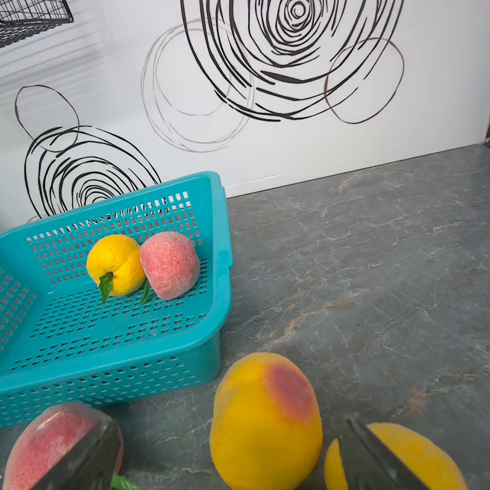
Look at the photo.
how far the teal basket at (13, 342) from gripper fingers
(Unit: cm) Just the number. 40.4
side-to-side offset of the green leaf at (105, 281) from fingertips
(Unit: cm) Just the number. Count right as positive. -16.1
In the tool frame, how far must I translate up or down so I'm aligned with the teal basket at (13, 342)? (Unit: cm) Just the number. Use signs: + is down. 18.6
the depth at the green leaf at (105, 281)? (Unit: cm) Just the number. 35.1
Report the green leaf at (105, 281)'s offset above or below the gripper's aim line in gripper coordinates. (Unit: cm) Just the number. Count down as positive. 10.8
